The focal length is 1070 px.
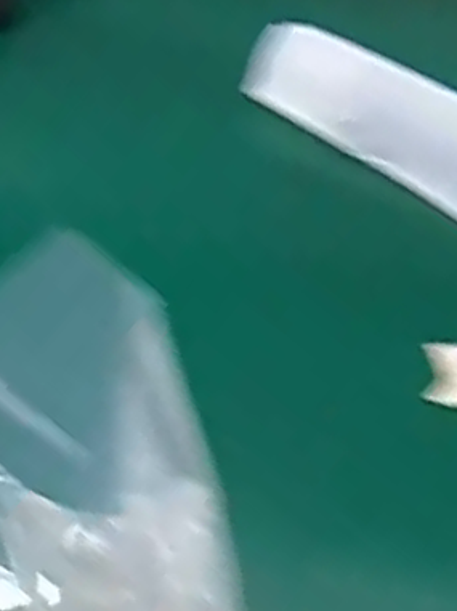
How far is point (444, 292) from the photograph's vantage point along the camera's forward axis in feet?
2.115

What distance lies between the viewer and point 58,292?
516mm

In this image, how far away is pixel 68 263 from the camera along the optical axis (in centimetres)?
51.7

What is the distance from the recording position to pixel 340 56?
52.2cm

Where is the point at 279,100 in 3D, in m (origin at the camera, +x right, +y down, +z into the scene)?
(0.026, -0.103, 0.535)

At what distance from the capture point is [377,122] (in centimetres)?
52.8

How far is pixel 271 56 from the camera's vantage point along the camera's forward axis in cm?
52.8

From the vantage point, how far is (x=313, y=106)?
53.3cm

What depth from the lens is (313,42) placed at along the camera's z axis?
1.713 ft

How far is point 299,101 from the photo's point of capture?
534 millimetres
